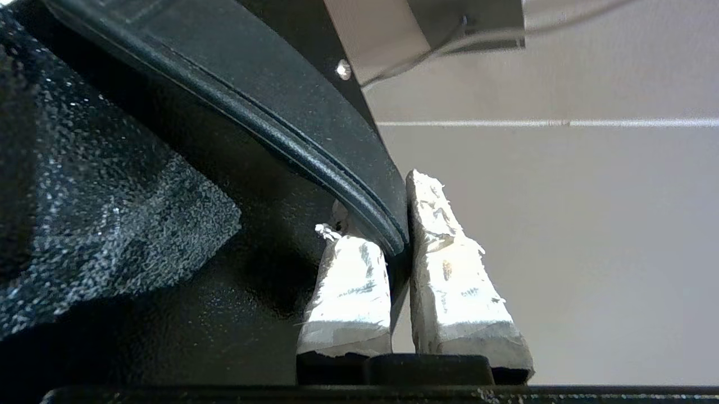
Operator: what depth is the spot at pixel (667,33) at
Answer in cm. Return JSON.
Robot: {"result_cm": 31}
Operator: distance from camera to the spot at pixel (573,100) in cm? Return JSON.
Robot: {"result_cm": 44}
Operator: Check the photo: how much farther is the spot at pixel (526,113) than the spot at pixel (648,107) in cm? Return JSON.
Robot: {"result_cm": 9}
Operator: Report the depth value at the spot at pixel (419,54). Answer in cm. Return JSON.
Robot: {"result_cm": 38}
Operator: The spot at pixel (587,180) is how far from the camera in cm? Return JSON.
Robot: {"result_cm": 46}
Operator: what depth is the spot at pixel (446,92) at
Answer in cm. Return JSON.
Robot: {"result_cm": 48}
